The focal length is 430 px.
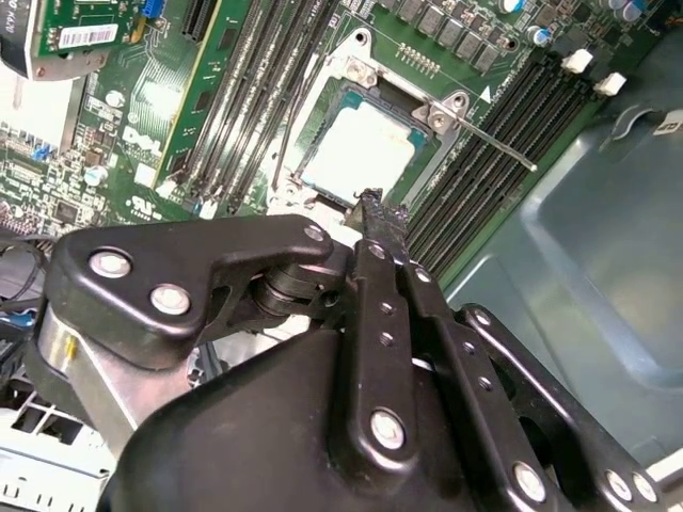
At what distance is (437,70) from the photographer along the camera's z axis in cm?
19.8

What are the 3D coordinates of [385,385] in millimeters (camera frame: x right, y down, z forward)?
(8, 22, 70)

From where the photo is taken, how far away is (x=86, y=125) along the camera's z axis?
0.707 ft

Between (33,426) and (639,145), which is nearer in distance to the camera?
(639,145)

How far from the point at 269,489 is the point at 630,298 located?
15.3cm

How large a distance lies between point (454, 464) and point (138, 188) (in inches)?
8.71

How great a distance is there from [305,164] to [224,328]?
13.6 cm

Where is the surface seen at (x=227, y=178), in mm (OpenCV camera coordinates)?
(-60, -40, 226)

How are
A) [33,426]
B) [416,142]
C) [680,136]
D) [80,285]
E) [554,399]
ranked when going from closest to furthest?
[80,285], [554,399], [680,136], [416,142], [33,426]

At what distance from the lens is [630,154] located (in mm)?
185

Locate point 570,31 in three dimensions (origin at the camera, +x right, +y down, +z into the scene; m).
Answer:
(0.102, -0.098, 0.184)

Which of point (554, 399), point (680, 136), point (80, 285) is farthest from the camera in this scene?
point (680, 136)

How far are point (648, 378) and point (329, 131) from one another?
161 millimetres

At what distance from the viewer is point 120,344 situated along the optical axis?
0.217ft

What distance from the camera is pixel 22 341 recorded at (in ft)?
0.739

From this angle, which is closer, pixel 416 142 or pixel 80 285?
pixel 80 285

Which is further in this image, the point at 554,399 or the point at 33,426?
the point at 33,426

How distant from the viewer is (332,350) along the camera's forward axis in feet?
0.273

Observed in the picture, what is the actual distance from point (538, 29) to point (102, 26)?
179 millimetres

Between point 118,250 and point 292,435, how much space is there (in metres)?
0.043

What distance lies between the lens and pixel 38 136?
21.2 cm

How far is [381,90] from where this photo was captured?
0.202m

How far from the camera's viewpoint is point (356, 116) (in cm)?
20.3
